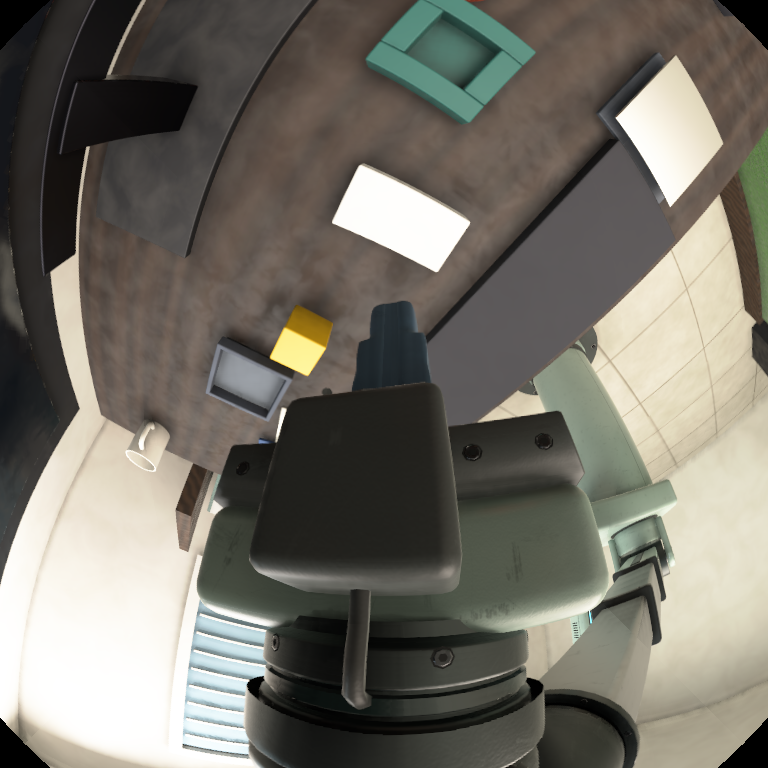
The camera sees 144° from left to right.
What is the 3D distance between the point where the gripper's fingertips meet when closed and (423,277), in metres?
0.18

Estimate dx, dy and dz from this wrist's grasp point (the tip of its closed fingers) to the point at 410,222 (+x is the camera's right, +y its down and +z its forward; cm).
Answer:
(1.7, -11.2, 8.9)

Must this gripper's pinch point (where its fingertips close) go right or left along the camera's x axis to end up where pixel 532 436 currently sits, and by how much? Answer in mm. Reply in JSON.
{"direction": "right", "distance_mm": 29}

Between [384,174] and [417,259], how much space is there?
0.09 metres

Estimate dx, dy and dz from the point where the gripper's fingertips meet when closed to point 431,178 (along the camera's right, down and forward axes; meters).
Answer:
(0.037, -0.159, 0.081)

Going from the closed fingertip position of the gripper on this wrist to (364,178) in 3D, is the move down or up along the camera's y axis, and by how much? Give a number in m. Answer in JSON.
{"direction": "up", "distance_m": 0.142}

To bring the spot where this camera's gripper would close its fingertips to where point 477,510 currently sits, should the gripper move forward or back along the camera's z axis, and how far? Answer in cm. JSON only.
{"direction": "back", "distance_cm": 9.8}

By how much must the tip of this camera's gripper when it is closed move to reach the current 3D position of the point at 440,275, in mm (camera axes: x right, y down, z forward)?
(54, -85, 153)

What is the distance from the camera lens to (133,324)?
34.8cm

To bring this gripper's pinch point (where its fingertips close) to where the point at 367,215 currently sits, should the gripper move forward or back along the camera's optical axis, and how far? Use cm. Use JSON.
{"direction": "forward", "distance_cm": 8.5}

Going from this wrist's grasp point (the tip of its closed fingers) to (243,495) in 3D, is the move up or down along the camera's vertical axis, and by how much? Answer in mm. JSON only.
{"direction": "down", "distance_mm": 59}

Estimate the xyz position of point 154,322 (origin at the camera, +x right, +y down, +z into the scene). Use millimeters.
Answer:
(-329, -88, 348)

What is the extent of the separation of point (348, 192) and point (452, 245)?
4.13 inches

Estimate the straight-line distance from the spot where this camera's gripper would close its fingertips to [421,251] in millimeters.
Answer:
144

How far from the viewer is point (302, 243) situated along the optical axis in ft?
0.94

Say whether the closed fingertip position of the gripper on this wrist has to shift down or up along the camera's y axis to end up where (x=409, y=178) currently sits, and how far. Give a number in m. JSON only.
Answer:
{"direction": "up", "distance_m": 0.159}

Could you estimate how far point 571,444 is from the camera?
6.2cm

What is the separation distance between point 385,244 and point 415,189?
2.30 inches

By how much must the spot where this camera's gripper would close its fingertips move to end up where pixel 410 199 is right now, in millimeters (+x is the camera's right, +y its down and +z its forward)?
(16, -128, 74)

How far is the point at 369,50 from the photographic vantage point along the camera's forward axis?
0.486 feet
